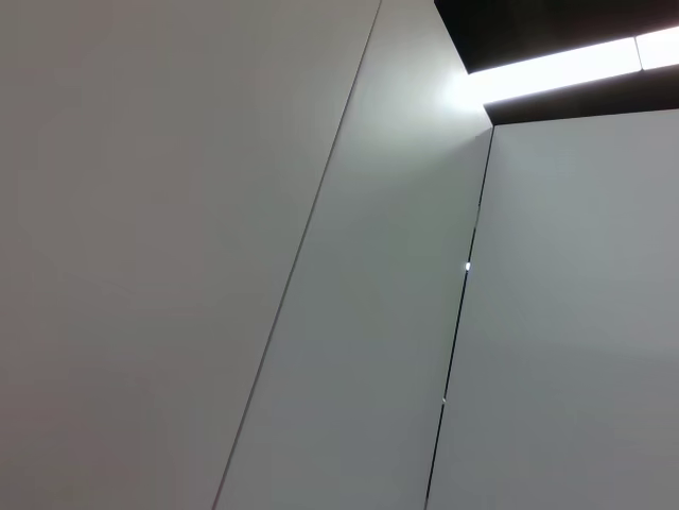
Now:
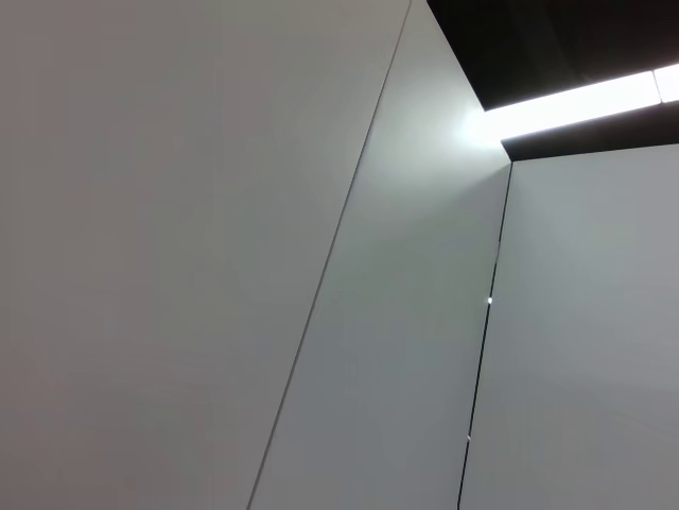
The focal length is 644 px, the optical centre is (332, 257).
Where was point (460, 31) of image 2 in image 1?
out of view
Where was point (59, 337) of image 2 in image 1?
[31, 298]
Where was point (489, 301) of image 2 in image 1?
[467, 267]
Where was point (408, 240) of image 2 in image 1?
[389, 205]
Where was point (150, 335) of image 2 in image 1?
[125, 297]
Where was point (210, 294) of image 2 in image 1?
[187, 257]
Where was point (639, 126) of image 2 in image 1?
[620, 93]
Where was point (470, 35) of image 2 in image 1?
out of view
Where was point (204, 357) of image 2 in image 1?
[181, 320]
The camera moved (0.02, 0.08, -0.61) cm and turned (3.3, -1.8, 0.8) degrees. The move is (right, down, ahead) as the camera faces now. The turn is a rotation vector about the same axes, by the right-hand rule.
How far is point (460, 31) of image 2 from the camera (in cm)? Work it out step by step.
Same point in image 1: out of view, so can't triangulate
Depth ≈ 255.6 cm
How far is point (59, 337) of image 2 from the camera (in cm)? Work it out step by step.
Same point in image 1: (31, 298)
Lens distortion: small
With the camera's turn undone = (31, 298) rotated by (-3.3, 1.8, -0.8) degrees = (55, 339)
Disparity in x = 55 - 59 = -4 px, too small to triangulate
Depth ≈ 43.0 cm
